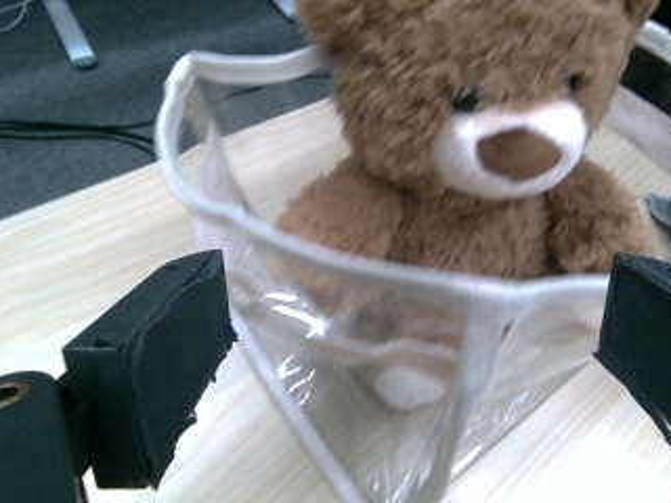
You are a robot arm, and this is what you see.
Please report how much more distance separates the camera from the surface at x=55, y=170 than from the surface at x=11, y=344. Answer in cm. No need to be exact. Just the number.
92

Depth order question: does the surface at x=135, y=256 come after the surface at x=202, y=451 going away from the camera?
Yes.

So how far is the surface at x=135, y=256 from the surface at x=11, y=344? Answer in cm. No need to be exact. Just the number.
10

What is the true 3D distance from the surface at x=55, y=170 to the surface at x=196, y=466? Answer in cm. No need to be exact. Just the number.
120

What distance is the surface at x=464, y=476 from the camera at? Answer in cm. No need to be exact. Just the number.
28

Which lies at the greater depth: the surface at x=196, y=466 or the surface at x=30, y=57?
surface at x=30, y=57

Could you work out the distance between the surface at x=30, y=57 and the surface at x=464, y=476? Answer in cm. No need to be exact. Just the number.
175

